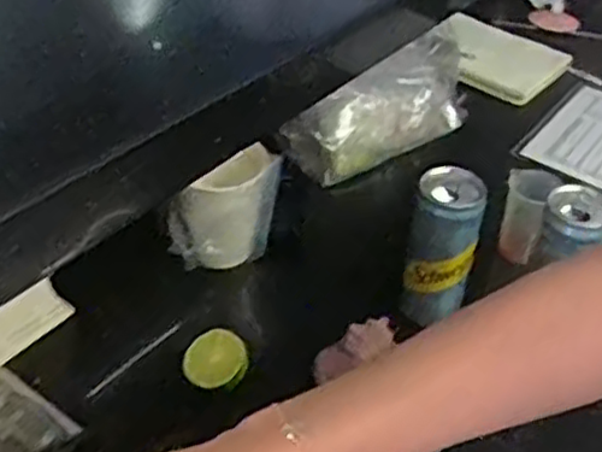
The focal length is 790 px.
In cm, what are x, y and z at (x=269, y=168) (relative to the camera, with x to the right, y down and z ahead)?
(-2.7, -5.0, 68.7)

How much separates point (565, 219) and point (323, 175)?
31.1cm

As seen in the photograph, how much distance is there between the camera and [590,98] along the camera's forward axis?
956 millimetres

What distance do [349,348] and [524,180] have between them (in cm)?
24.2

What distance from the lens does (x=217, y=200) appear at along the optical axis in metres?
0.687

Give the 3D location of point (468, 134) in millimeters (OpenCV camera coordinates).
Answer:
(207, -113, 958)

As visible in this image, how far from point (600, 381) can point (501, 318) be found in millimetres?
54

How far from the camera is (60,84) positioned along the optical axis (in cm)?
259.0

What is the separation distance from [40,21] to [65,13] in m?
0.077

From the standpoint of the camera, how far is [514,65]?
3.352ft

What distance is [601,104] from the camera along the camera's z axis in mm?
953

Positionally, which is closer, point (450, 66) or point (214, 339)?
point (214, 339)

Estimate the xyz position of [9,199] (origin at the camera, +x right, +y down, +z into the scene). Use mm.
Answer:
(-966, -89, 2674)

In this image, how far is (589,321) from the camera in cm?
35.2

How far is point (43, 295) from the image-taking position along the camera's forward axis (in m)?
0.685

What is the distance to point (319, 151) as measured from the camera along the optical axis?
844mm

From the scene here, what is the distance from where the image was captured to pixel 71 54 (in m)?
2.497

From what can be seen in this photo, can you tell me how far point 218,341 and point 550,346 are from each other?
34.1 cm

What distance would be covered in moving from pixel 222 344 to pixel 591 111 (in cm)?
58.3

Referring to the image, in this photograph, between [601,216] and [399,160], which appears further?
[399,160]

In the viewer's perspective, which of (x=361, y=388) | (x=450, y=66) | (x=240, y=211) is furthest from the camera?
(x=450, y=66)

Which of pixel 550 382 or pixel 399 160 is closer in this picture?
pixel 550 382

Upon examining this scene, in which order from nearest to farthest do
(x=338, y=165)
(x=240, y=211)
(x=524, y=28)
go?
(x=240, y=211)
(x=338, y=165)
(x=524, y=28)
